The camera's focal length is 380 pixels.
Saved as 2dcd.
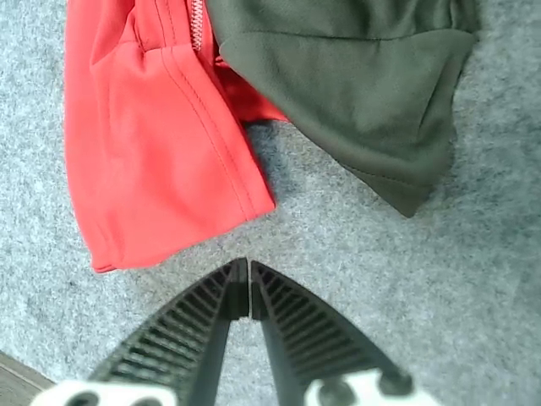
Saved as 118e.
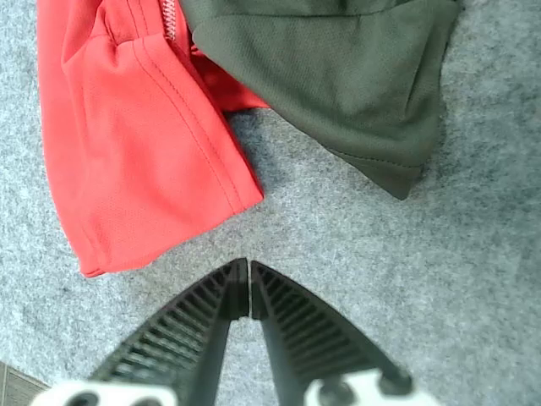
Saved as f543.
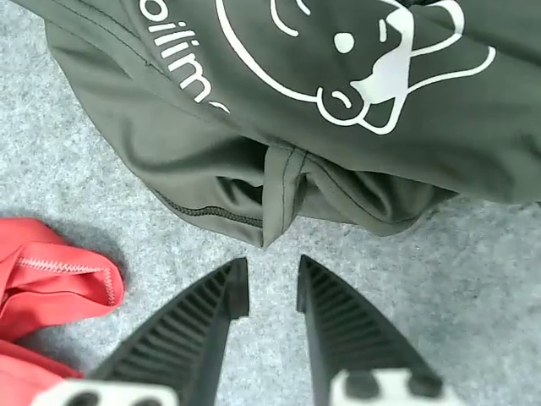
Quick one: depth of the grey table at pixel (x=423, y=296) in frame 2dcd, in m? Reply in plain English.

Approximately 0.197 m.

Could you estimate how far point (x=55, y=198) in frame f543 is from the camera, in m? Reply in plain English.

0.239 m or so.

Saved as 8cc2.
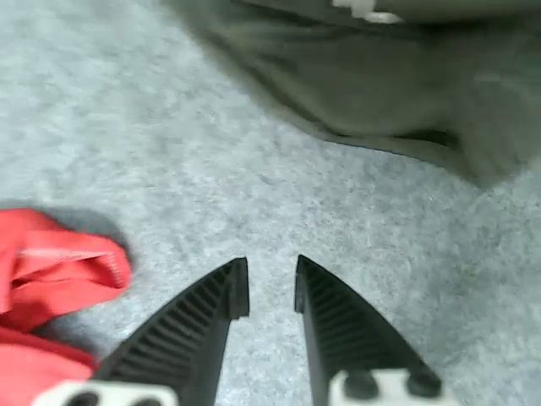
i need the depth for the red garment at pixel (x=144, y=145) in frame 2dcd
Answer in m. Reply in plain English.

Maybe 0.204 m.

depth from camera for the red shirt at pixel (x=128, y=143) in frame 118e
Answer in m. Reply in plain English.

Its depth is about 0.195 m.

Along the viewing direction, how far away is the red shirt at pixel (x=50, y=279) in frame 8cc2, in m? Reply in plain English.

Maybe 0.228 m.

